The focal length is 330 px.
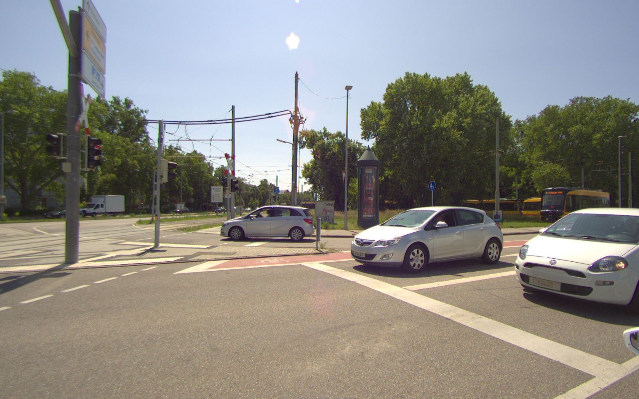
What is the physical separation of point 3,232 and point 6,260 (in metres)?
11.7

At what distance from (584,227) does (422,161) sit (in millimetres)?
35290

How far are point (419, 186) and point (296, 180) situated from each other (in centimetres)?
2643

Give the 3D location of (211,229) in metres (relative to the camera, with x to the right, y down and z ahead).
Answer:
(-6.62, 1.61, 19.57)

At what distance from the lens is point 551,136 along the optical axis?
64727mm

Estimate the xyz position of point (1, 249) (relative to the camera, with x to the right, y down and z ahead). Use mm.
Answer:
(-10394, 1498, 10643)

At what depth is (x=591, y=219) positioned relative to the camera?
21.2 ft

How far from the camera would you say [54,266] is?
300 inches

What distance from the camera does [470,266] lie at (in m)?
7.76

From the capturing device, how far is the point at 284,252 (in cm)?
1034

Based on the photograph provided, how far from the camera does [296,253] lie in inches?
413

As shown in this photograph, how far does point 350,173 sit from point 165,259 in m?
41.3

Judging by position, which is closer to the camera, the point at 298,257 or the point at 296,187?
the point at 298,257

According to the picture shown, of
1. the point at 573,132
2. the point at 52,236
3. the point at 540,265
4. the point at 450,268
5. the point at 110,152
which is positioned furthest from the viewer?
the point at 573,132

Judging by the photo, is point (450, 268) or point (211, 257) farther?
point (211, 257)

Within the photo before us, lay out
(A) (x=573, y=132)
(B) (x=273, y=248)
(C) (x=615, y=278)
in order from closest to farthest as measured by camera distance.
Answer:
(C) (x=615, y=278)
(B) (x=273, y=248)
(A) (x=573, y=132)

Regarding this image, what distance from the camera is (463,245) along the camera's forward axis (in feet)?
26.4

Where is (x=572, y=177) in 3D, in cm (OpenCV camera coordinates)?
(4654, -438, 6081)

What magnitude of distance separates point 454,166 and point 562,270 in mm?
40278

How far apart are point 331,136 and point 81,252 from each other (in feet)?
132

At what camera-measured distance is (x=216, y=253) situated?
9829 millimetres

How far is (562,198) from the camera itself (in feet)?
119

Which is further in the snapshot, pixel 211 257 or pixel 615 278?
pixel 211 257
